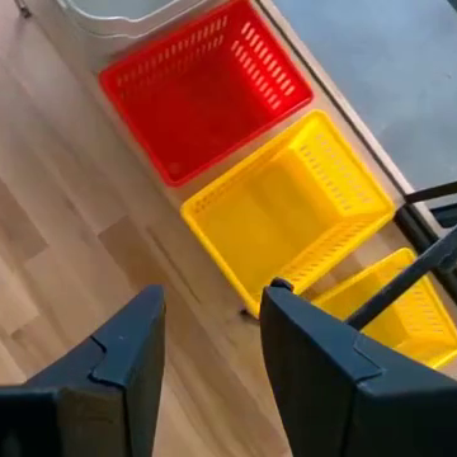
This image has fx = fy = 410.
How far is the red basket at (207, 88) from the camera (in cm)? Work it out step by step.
True span: about 12.3 cm
Edges: (171, 34), (242, 144)
Apparent span = sqrt((242 - 171)^2 + (144 - 34)^2) = 131 px
Distance = focal length * true span / apparent span = 410 * 12.3 / 131 = 38.5 cm
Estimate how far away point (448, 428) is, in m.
0.043
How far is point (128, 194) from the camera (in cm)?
42.3
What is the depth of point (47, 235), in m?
0.407
